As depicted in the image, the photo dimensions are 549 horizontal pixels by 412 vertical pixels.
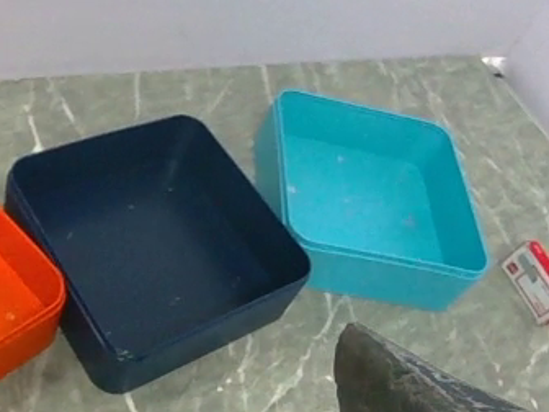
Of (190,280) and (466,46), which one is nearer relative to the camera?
(190,280)

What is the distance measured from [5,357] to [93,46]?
0.34 metres

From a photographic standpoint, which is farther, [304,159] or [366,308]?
[304,159]

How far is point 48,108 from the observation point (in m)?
0.63

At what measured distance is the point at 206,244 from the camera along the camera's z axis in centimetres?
60.0

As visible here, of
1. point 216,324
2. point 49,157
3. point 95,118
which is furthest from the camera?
point 95,118

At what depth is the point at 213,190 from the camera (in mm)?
620

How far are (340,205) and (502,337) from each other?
0.607ft

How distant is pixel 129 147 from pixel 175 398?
0.22 meters

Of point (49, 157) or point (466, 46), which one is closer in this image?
point (49, 157)

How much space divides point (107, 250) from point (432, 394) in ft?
1.57

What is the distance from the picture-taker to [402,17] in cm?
84.1

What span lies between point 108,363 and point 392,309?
277 millimetres

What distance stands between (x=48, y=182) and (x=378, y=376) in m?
0.48

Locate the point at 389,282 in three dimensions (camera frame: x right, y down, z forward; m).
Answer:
(0.094, 0.065, 0.614)

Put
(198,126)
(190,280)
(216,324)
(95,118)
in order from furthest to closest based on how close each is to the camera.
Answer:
(95,118) → (198,126) → (190,280) → (216,324)

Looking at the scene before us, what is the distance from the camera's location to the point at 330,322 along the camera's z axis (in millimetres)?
598

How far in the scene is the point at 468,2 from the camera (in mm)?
875

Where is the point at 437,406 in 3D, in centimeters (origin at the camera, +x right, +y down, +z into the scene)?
(2.2, 2.8, 10.0)

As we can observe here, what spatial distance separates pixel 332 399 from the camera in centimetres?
55.2

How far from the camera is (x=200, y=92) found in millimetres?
724

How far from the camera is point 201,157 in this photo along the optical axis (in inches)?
24.27

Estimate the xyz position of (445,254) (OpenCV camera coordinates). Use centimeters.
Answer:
(15.5, 4.6, 69.0)
